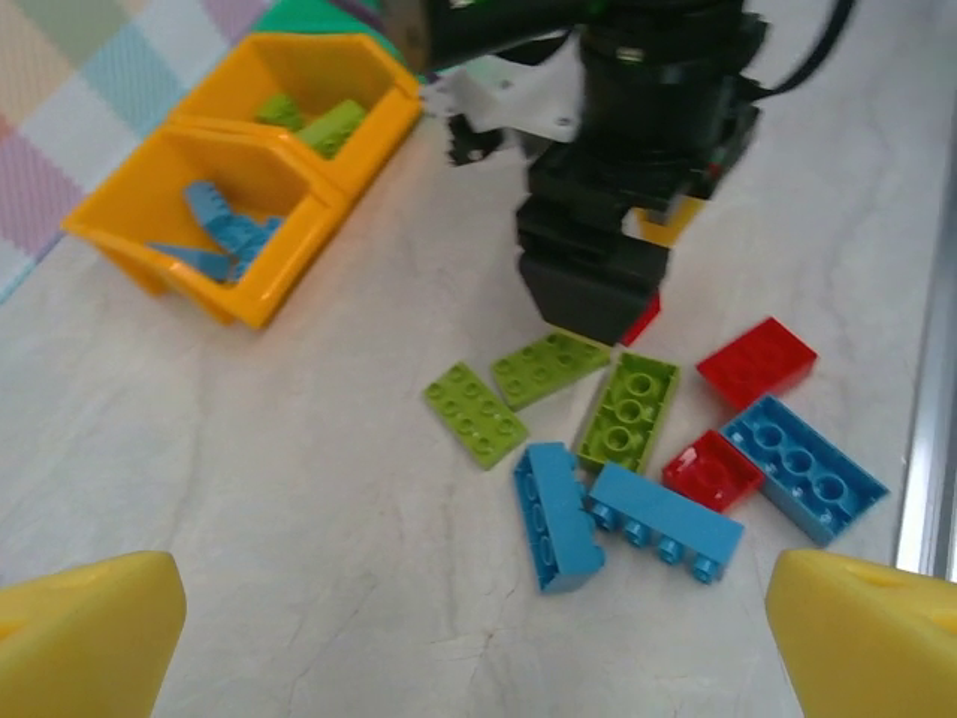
### From the camera's view, does putting your hand on the left side of the blue brick near x=815, y=485 and pushing move the blue brick near x=815, y=485 toward the shorter lime green brick near x=486, y=427?
no

### If image x increased to the left instead, would the x of the shorter lime green brick near x=486, y=427 minus the x of the blue brick near x=815, y=485 be positive or negative?
positive

